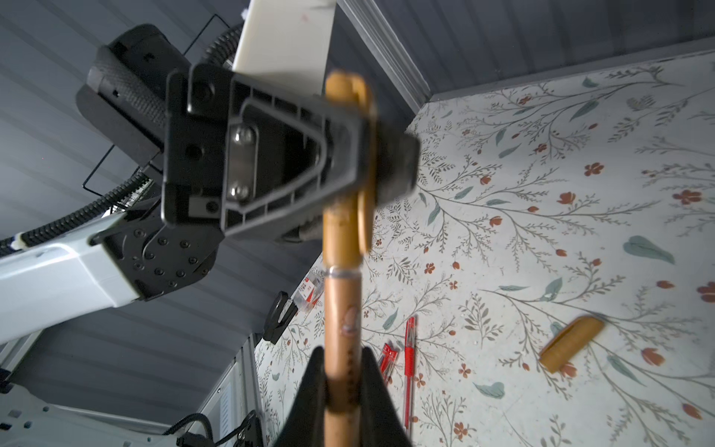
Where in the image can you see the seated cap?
(345, 220)

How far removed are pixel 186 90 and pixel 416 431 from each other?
340 mm

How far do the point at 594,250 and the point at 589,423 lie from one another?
0.138m

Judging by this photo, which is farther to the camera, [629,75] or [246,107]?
[629,75]

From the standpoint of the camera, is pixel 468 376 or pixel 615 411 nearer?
pixel 615 411

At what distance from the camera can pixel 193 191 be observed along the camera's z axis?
0.380 feet

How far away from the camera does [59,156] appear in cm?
43.6

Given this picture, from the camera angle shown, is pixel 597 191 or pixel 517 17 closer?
pixel 597 191

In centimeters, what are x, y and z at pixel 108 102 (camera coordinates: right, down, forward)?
(-14.2, -6.5, 14.9)

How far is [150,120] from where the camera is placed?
0.150m

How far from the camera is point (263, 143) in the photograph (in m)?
0.098

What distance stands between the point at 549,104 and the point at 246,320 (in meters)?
0.725

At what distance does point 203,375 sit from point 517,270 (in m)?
0.730

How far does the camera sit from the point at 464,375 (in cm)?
26.3

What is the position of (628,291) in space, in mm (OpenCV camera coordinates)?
(237, 57, 210)

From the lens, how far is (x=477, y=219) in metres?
0.345

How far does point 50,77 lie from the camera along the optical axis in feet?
1.336

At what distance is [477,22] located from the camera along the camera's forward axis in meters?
0.429
